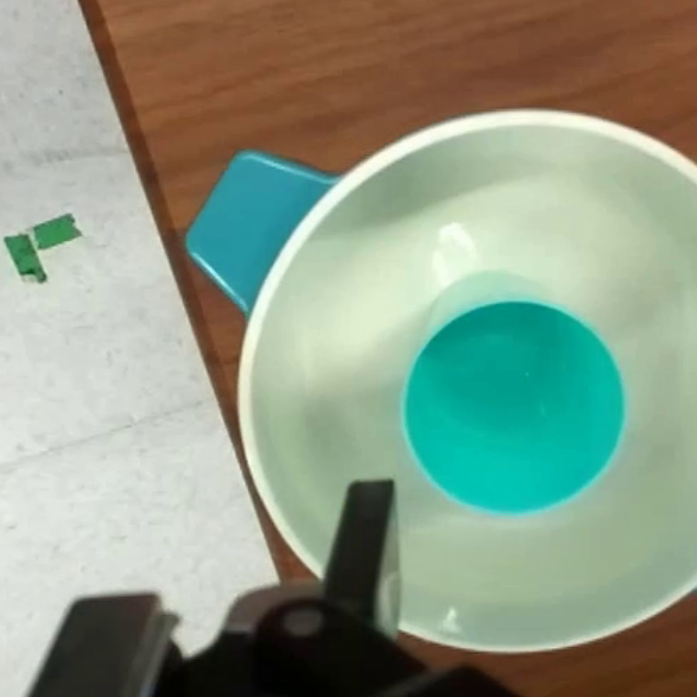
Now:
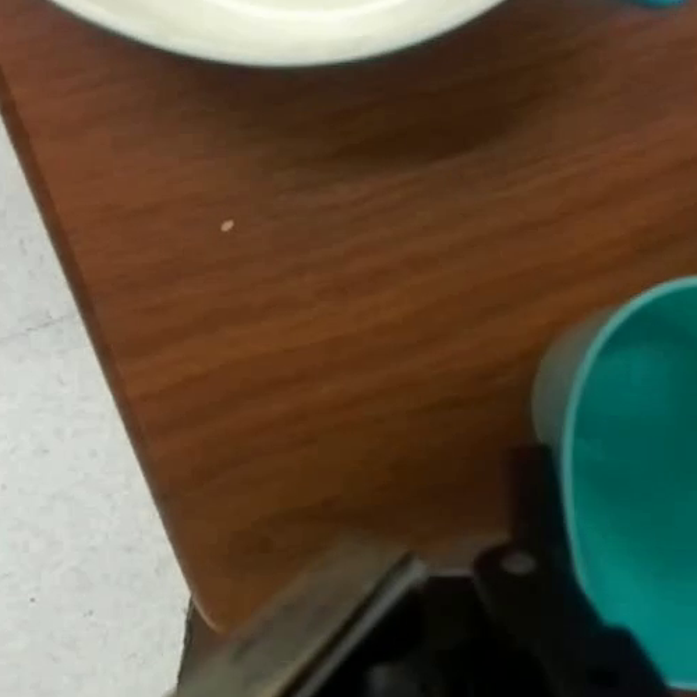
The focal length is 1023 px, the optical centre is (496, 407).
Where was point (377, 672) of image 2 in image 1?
on the gripper
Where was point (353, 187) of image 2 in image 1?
hidden
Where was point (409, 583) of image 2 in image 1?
on the gripper
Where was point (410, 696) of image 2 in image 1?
on the gripper
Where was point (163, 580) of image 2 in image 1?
hidden
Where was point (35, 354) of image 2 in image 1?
[117, 452]
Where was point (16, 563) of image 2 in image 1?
hidden
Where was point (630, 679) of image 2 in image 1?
on the gripper
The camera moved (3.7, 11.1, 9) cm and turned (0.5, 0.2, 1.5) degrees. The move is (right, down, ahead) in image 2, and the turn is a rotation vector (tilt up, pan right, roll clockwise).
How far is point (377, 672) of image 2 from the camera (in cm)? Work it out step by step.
Match in image 1: it moves with the camera, so can't triangulate
Depth by eye ≈ 10.9 cm
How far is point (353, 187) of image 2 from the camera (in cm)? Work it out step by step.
Match in image 1: hidden, so can't triangulate
Depth by eye ≈ 21.7 cm
